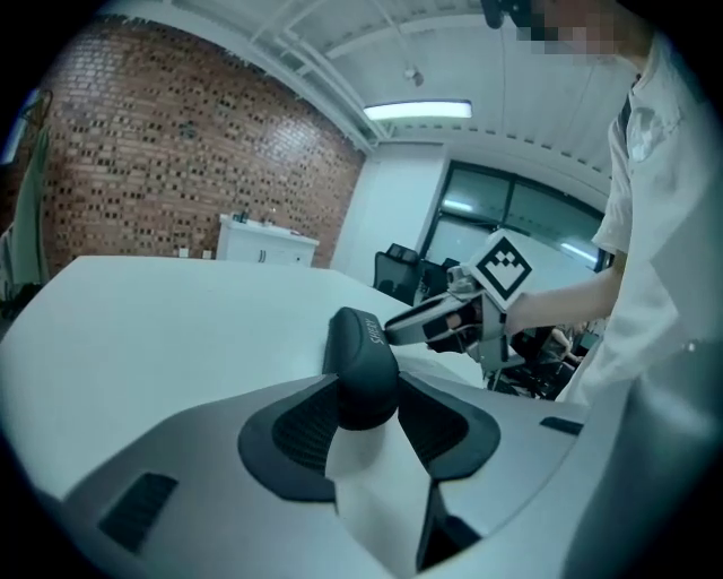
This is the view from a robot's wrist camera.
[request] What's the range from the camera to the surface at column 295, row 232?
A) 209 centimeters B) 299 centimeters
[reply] A) 209 centimeters
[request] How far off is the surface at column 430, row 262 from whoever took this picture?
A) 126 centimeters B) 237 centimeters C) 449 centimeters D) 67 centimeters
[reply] B) 237 centimeters
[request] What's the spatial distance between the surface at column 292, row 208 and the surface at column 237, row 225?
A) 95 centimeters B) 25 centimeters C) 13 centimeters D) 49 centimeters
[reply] A) 95 centimeters
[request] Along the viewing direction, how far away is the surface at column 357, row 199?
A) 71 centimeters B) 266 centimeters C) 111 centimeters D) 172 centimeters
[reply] B) 266 centimeters
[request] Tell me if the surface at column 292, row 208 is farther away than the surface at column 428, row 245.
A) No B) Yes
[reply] A) No
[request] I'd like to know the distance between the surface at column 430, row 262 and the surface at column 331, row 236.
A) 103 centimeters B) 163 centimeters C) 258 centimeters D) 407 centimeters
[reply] B) 163 centimeters
